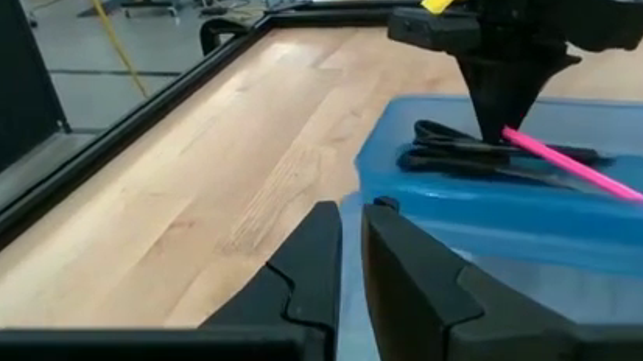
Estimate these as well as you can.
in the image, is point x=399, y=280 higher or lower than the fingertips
Lower.
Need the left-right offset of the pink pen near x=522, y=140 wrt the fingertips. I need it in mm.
147 millimeters to the right.
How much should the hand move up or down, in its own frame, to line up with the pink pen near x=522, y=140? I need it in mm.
73 millimeters down.
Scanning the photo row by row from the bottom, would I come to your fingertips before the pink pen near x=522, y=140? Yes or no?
Yes.
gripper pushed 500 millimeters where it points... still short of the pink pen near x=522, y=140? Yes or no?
No.
